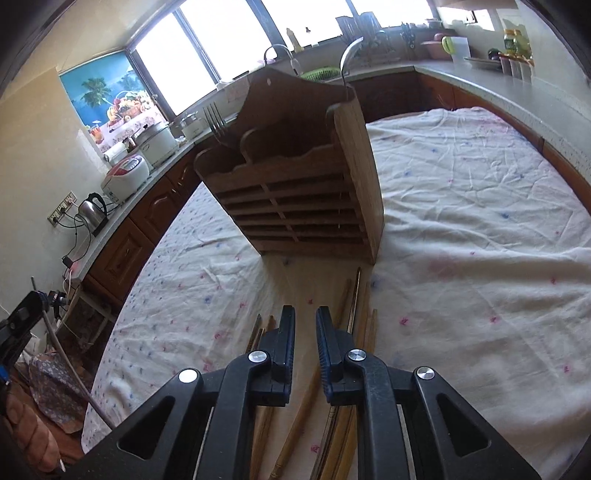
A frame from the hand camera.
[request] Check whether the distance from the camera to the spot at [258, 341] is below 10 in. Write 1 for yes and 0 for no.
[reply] 1
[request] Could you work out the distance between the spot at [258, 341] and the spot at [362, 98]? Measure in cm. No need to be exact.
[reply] Looks like 120 cm.
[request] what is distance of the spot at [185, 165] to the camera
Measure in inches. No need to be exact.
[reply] 49 in, roughly.
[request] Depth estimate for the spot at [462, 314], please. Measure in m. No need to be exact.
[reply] Approximately 0.14 m.
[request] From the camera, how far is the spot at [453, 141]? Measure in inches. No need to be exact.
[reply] It's about 11 in away.
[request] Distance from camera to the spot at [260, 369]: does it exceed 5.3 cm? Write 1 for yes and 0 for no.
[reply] 1
